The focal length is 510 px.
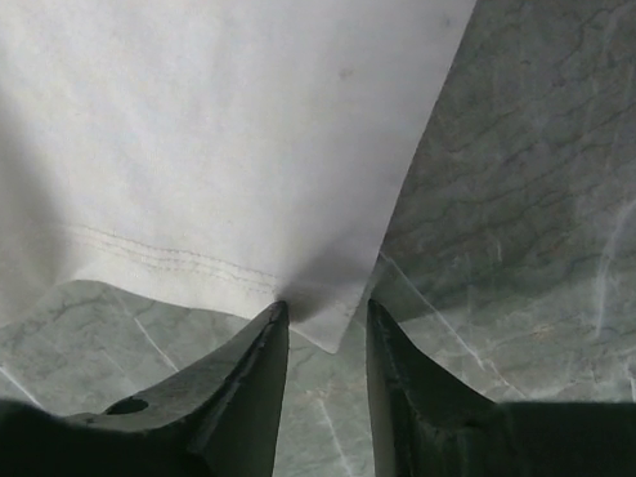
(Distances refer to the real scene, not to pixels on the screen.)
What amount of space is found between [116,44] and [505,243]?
101 mm

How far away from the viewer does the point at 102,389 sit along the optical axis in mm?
202

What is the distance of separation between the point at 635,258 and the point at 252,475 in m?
0.104

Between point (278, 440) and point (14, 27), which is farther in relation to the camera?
point (278, 440)

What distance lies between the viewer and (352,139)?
116mm

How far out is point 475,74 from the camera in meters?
0.102

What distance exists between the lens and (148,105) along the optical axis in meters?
0.119

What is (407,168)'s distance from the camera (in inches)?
4.64

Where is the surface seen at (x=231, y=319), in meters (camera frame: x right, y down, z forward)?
(-0.027, 0.026, 0.162)

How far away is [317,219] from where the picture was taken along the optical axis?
0.132m

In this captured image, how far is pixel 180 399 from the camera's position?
81mm

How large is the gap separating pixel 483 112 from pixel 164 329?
0.401 ft

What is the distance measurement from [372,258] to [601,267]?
0.193 feet

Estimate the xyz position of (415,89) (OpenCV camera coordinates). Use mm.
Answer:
(20, -31, 106)

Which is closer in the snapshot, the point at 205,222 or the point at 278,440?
the point at 205,222

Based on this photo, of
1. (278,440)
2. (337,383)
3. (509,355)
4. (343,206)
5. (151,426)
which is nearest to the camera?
(151,426)

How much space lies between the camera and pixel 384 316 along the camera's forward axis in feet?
0.432

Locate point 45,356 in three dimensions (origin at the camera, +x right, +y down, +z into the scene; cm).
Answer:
(-10.3, 4.5, 19.3)

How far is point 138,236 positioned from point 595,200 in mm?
119

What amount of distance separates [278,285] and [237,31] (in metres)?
0.071

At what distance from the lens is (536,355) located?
14.9 cm

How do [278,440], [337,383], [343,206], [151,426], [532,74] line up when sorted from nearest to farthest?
1. [151,426]
2. [532,74]
3. [343,206]
4. [337,383]
5. [278,440]
